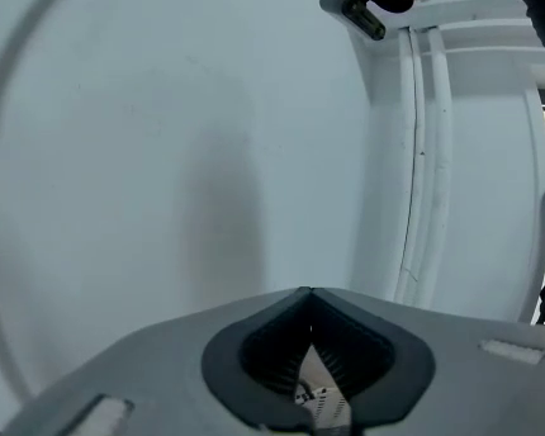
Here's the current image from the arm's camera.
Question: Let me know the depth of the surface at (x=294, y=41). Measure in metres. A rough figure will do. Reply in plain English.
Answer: Roughly 0.57 meters.

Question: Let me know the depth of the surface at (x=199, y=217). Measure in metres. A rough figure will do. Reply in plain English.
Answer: Roughly 0.49 meters.

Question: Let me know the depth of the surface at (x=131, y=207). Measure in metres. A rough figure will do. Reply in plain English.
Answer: Roughly 0.38 meters.

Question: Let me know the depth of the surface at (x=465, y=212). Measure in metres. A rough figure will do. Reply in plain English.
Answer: Roughly 0.74 meters.

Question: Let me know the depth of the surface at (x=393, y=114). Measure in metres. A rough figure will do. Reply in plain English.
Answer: Roughly 1.00 meters.

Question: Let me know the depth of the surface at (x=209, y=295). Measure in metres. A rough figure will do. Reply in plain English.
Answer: Roughly 0.54 meters.

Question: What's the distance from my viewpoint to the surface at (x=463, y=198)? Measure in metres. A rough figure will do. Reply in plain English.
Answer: The depth is 0.75 meters.

